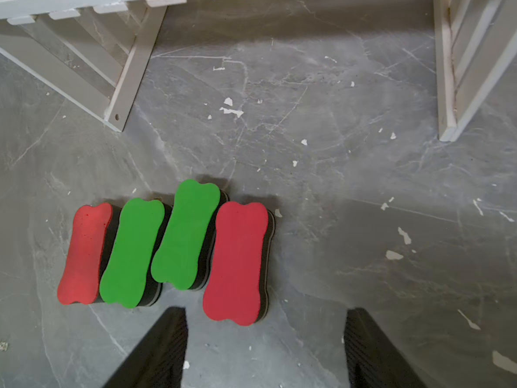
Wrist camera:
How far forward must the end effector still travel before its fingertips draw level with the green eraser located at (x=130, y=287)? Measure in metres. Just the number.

0.08

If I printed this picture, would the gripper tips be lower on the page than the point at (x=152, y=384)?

no

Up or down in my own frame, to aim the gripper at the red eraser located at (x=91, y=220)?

down

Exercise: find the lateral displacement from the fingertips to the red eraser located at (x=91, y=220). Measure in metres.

0.14 left

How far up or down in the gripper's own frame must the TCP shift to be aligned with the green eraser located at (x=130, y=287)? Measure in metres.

0.08 down

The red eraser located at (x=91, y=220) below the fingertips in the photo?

no

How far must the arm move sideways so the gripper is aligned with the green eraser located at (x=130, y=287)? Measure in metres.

0.09 left

